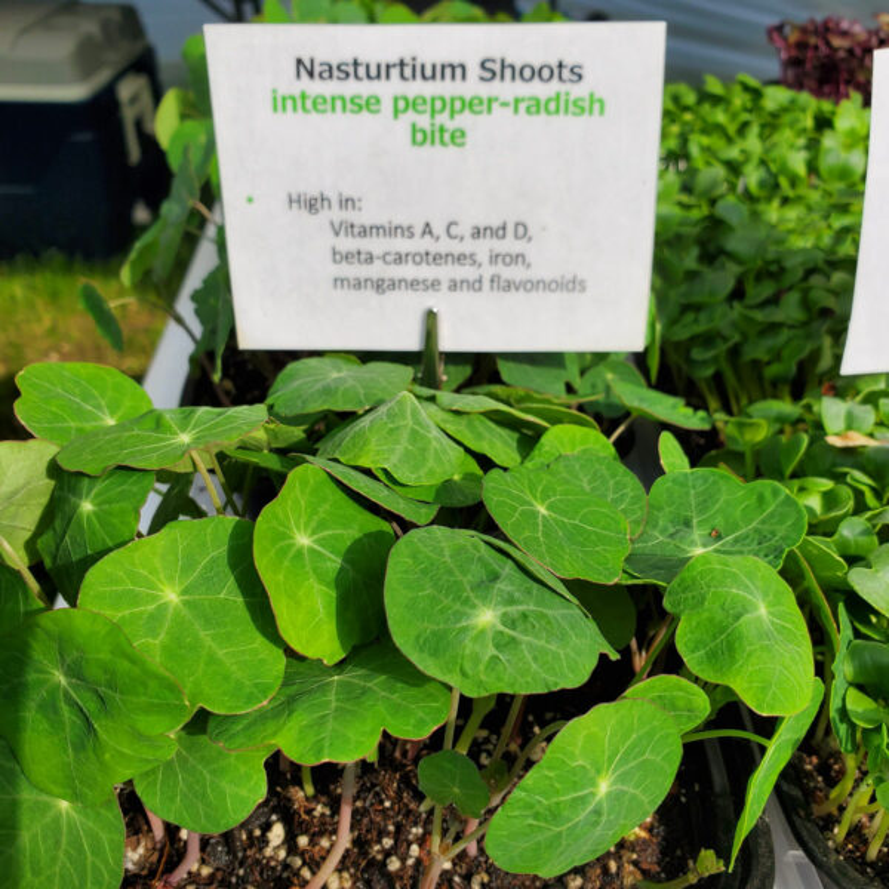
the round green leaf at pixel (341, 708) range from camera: 29 cm
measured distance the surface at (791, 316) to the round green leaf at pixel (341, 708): 21 cm
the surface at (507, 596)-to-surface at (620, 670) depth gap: 8 cm
